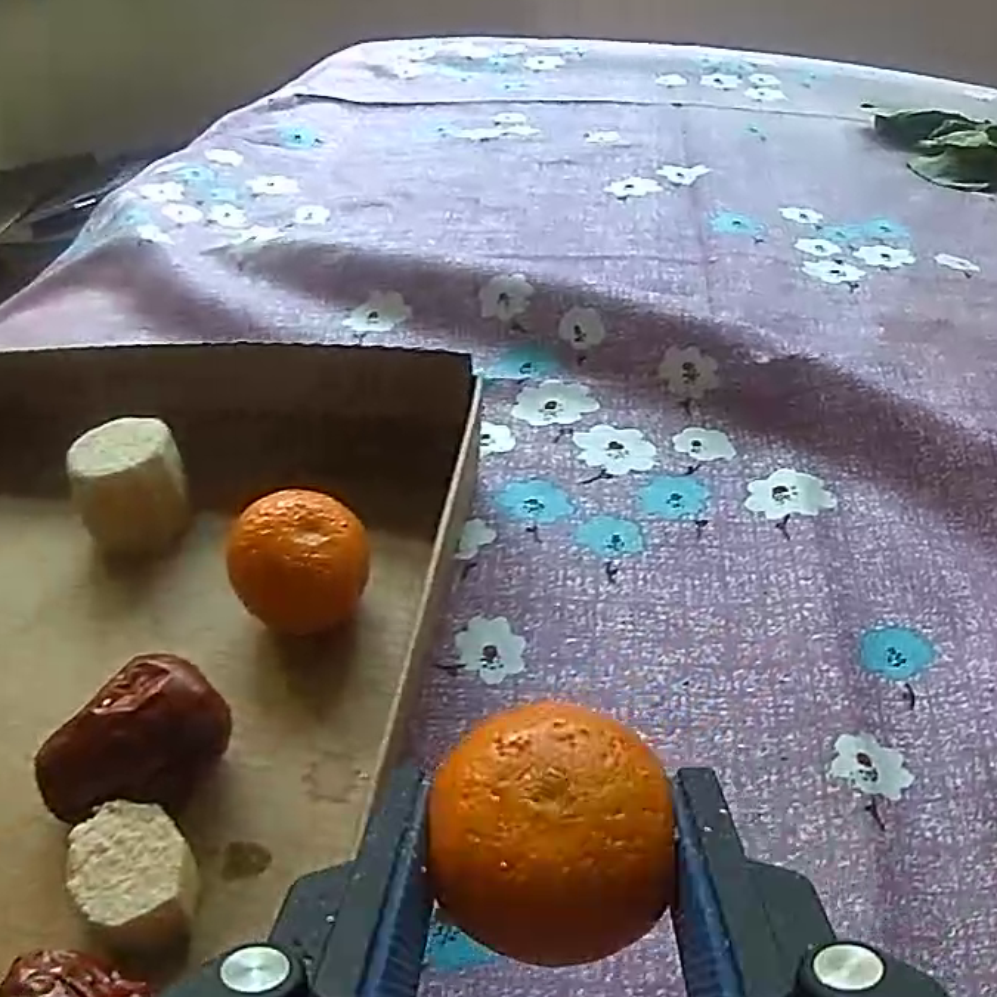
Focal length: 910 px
Looking at the orange @ column 550, row 851, how wide is it in centimeters? Format: JSON
Answer: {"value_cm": 3.0}
How far is the purple flowered cloth @ column 869, row 477 from me, looking through this camera in centimeters? Format: JSON
Answer: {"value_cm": 27.4}
Depth reading at the orange @ column 550, row 851 in centimeters? Format: JSON
Answer: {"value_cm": 10.2}
